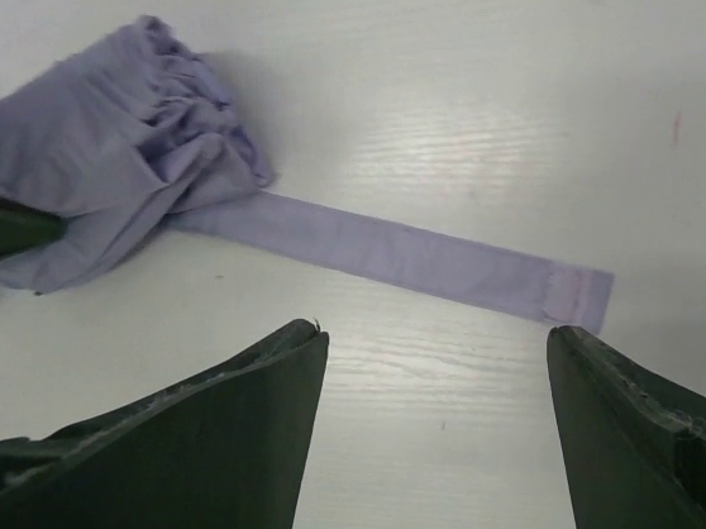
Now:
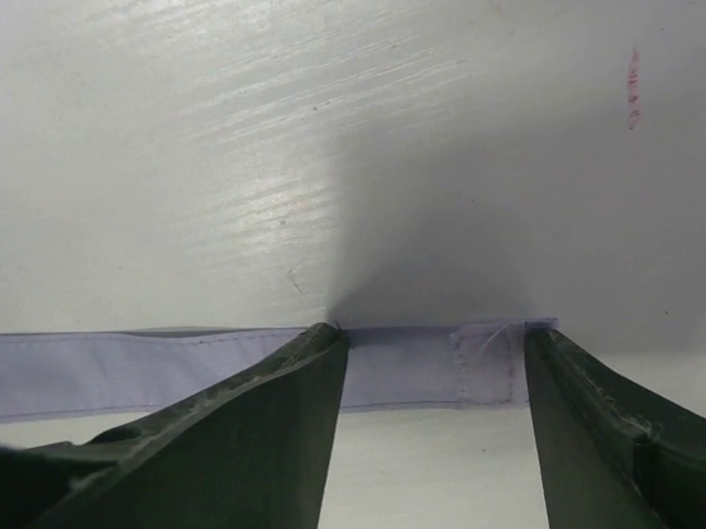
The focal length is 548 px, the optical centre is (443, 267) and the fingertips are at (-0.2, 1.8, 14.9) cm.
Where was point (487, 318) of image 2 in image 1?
[572, 261]
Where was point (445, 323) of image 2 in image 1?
[548, 256]
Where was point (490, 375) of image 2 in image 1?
[563, 300]
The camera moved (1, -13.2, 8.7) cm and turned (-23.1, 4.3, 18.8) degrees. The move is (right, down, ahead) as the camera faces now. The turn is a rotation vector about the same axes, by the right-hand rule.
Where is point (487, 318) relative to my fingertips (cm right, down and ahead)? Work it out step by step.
Match in image 1: (572, 261)
Lens distortion: small
Corrected for the turn = (572, 261) rotated by (23.1, -4.3, -18.8) degrees = (493, -8)
Parallax in y = -8 - 318 = -326 px
Pixels from centre = -8 - 267 = -275 px
Depth = (focal length * move down - pixels from centre * move ahead) / parallax = (548 * (-13.2) - (-275) * 8.7) / (-326) = (-7233.6 - (-2392.5)) / (-326) = -4841.1 / (-326) = 14.9 cm
Right of the camera = (x - centre x) * depth / focal length = (487 - 443) * 14.9 / 548 = 1.2 cm
Down from the camera = (y - centre y) * depth / focal length = (318 - 267) * 14.9 / 548 = 1.4 cm
From the fingertips = (right, down, depth) - fingertips = (1.2, 1.4, 14.9) - (-0.2, 1.8, 14.9) = (1.4, -0.4, 0.0) cm
If I closed now, would that point be between the fingertips? yes
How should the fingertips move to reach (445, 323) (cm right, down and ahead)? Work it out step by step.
Match in image 1: (548, 256)
Lens distortion: small
Corrected for the turn = (548, 256) rotated by (23.1, -4.3, -18.8) degrees = (466, -6)
Parallax in y = -6 - 323 = -329 px
Pixels from centre = -6 - 267 = -273 px
Depth = (focal length * move down - pixels from centre * move ahead) / parallax = (548 * (-13.2) - (-273) * 8.7) / (-329) = (-7233.6 - (-2375.1)) / (-329) = -4858.5 / (-329) = 14.8 cm
Right of the camera = (x - centre x) * depth / focal length = (445 - 443) * 14.8 / 548 = 0.1 cm
Down from the camera = (y - centre y) * depth / focal length = (323 - 267) * 14.8 / 548 = 1.5 cm
From the fingertips = (right, down, depth) - fingertips = (0.1, 1.5, 14.8) - (-0.2, 1.8, 14.9) = (0.3, -0.3, -0.1) cm
If I closed now, would that point be between the fingertips? yes
